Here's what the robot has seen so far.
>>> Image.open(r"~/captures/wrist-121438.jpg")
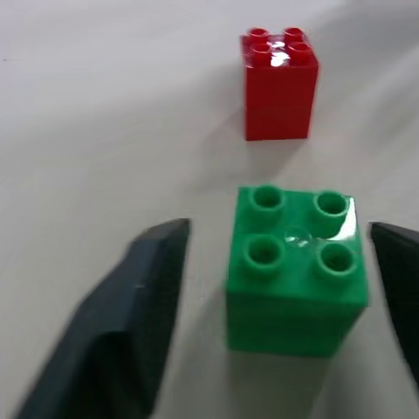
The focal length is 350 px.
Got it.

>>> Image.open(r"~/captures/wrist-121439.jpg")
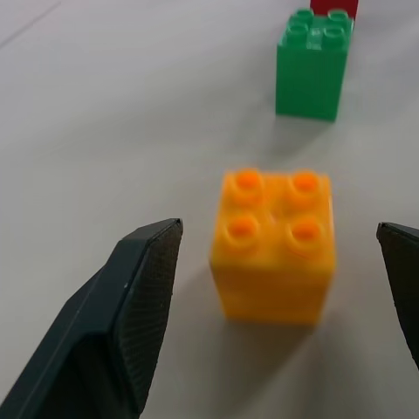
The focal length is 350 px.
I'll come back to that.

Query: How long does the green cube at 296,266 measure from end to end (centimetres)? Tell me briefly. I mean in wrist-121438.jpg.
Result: 4.7 cm or so.
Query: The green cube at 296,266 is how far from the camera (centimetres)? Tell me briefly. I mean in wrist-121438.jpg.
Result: Depth: 8.2 cm.
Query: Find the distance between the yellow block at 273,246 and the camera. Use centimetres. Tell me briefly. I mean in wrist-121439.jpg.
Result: Approximately 8.5 cm.
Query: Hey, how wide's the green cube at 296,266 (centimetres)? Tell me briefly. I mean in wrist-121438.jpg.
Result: About 3.2 cm across.
